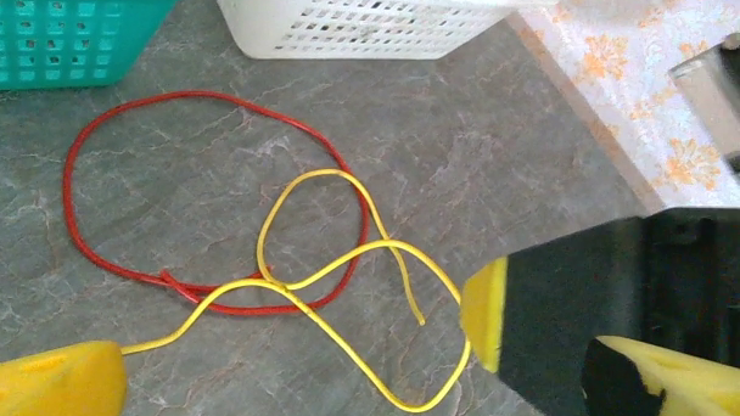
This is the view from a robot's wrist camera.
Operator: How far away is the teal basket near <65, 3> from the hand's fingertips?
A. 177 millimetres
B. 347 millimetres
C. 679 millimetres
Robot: A. 177 millimetres
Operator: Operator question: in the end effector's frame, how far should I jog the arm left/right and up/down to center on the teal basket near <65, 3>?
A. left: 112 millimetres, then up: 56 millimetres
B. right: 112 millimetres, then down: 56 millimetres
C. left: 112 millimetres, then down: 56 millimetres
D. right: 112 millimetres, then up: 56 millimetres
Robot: A. left: 112 millimetres, then up: 56 millimetres
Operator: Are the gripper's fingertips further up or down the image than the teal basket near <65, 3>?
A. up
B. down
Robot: B. down
